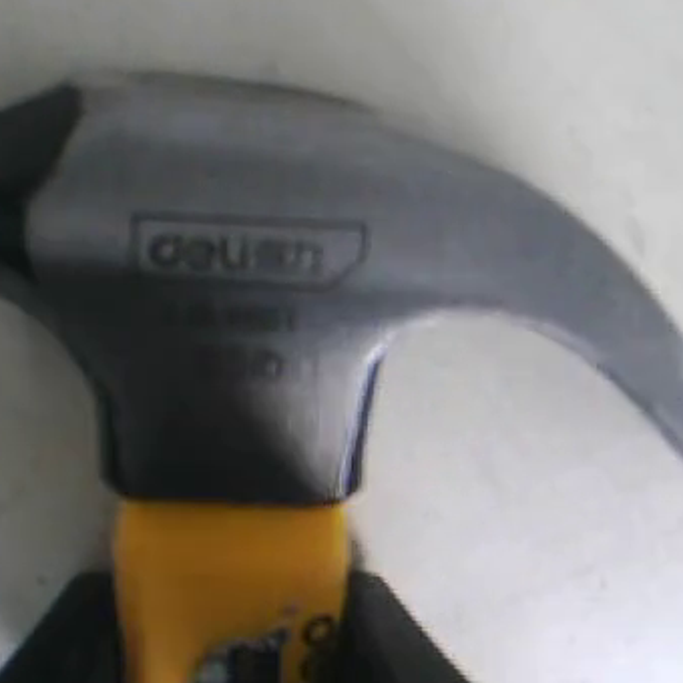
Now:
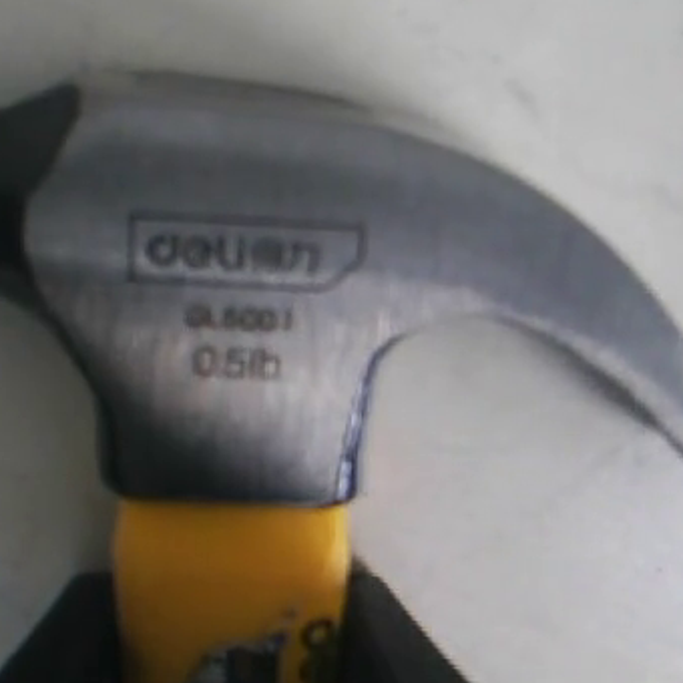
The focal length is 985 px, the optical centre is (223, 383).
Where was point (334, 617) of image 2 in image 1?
on the gripper
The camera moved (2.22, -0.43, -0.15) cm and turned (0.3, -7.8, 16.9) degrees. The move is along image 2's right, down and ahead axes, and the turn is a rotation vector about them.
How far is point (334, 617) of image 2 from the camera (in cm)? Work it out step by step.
In image 1: it moves with the camera, so can't triangulate
Estimated depth ~ 9.3 cm
